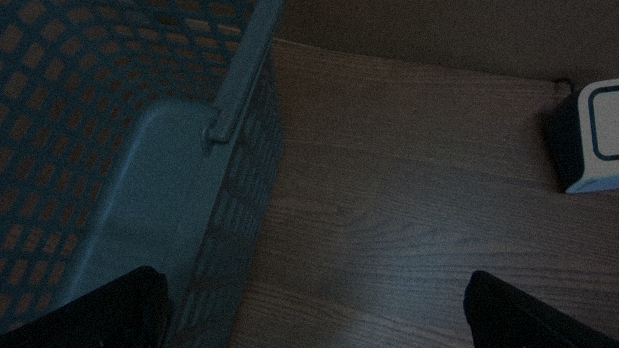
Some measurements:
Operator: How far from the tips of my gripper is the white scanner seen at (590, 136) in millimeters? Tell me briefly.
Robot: It measures 426 millimeters.
